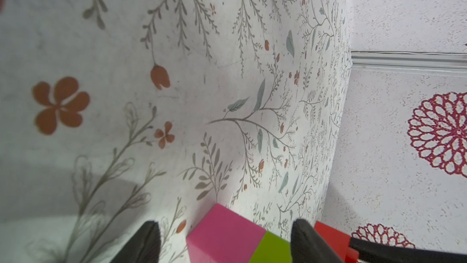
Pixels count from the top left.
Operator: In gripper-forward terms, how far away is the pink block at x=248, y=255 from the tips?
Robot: 7 mm.
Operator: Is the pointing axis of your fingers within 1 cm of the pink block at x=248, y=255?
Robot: No.
